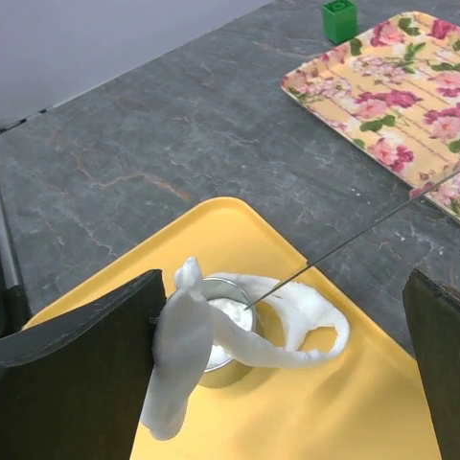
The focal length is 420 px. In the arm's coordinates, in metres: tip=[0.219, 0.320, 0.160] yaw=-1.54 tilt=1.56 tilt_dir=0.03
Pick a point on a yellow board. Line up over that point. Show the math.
Yellow board: pixel (336, 411)
Where the gripper would land: (322, 402)
Offset right in the image ≈ 0.010 m
Offset up in the image ≈ -0.005 m
Image right, in the arm's axes = (cos(yaw), sin(yaw)) = (cos(-1.54), sin(-1.54)) = (0.031, -1.000)
Image up, in the arm's axes = (-sin(yaw), cos(yaw)) = (1.000, 0.031)
Move = offset right × image right + offset up × image up = 0.010 × (0.031, -1.000) + (-0.005) × (1.000, 0.031) = (-0.005, -0.010) m
Target = tip + move = (0.219, 0.320) + (-0.005, -0.010) = (0.214, 0.310) m
Length of the move = √((-0.005)² + (-0.010)²) = 0.011 m
Lined up before moving (within 0.02 m)? 0.011 < 0.02, so yes
